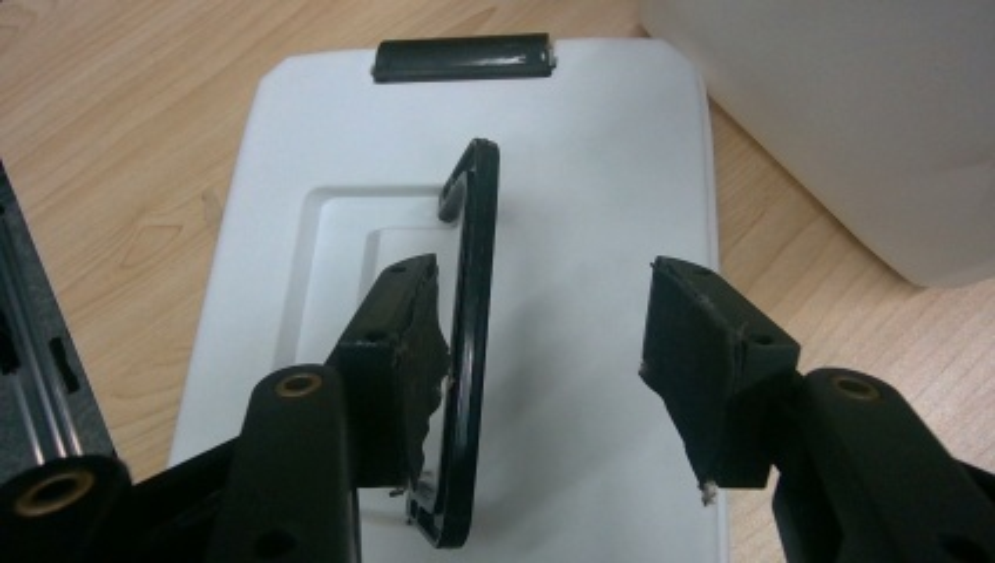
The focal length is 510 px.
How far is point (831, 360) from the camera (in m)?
0.17
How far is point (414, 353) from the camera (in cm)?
8.3
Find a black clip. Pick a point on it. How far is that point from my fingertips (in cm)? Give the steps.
Where the fingertips would meet: pixel (540, 315), depth ≈ 11.4 cm
Black clip: pixel (463, 57), depth ≈ 19.0 cm
Ahead = object depth - fingertip depth = 19.0 - 11.4 = 7.6 cm
Right of the fingertips ≈ -2.2 cm
Down from the fingertips ≈ -9.1 cm
Distance = √(ahead² + right² + down²) = √(7.6² + (-2.2)² + (-9.1)²) = 12.1 cm
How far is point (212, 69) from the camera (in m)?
0.25
